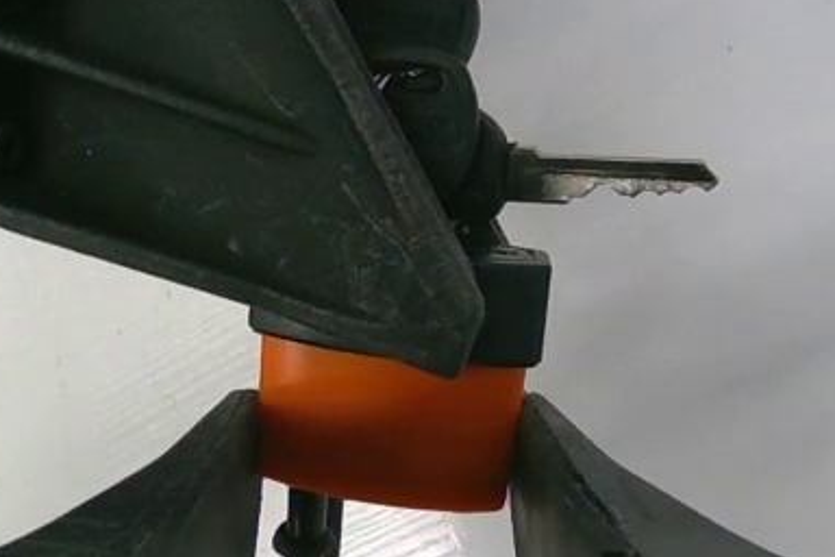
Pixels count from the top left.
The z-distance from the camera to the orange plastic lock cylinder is thirteen centimetres.
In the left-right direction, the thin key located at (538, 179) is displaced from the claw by two centimetres to the right.
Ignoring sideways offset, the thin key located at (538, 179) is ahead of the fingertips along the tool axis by two centimetres.
